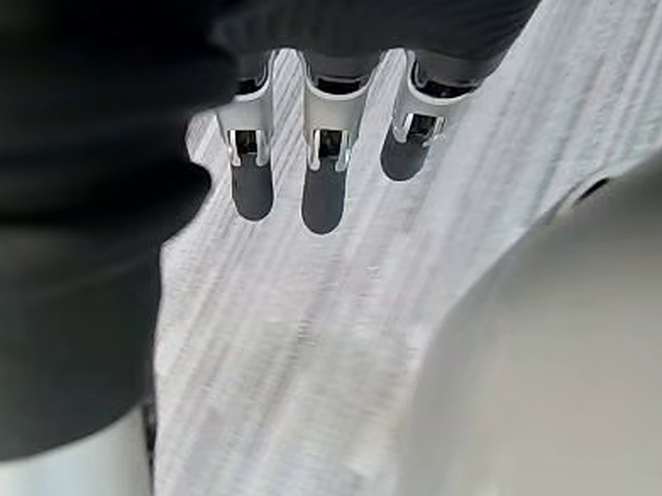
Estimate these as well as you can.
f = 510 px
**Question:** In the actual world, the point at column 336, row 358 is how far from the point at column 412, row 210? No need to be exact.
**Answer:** 19 centimeters

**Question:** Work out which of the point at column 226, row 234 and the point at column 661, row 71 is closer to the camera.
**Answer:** the point at column 661, row 71

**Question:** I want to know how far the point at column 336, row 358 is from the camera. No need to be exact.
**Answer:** 59 centimeters

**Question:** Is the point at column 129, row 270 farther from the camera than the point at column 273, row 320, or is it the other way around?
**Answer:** the point at column 273, row 320

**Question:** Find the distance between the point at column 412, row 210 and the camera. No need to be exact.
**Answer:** 61 centimeters

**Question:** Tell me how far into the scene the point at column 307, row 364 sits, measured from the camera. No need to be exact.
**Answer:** 60 centimeters

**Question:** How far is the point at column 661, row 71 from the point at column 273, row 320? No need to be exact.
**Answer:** 50 centimeters

